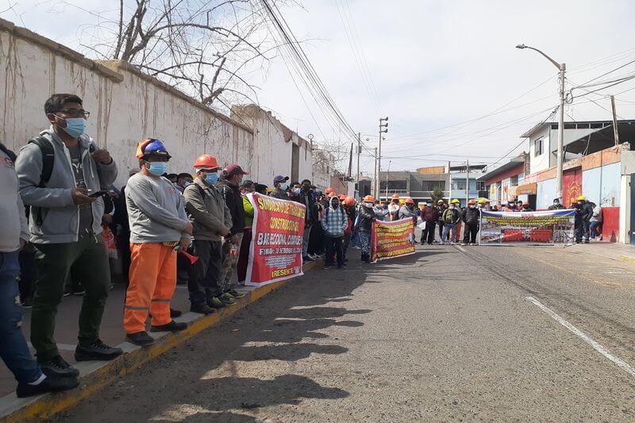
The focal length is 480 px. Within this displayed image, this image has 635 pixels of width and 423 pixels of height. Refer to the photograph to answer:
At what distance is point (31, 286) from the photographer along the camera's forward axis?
19.0 feet

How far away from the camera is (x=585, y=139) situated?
3112cm

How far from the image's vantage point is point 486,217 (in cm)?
1834

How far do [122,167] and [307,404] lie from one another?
603cm

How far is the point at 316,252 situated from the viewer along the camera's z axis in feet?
39.7

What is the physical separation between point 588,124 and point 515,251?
80.6 ft

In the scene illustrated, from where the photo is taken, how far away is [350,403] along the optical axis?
3529mm

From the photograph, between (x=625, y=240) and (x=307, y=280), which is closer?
(x=307, y=280)

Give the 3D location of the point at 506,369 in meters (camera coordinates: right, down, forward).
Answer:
(1.67, 1.39, 4.27)

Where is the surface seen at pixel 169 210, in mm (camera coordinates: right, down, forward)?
(-1422, -8, 4656)

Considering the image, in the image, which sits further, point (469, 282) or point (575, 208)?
point (575, 208)

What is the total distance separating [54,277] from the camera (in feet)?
11.1

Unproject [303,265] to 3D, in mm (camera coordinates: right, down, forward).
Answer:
(-302, 1173, 10531)

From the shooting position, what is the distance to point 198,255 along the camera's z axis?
5.71m

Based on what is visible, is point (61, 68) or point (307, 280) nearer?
point (61, 68)

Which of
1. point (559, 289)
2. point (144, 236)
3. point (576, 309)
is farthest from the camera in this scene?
point (559, 289)

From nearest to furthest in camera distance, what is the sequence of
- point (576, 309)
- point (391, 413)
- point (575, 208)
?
point (391, 413), point (576, 309), point (575, 208)

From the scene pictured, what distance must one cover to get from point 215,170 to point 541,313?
15.3 ft

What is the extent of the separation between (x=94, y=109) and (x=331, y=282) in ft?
16.6

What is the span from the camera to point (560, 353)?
15.5ft

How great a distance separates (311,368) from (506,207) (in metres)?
20.8

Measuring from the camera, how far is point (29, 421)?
306 cm

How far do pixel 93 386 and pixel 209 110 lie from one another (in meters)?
8.90
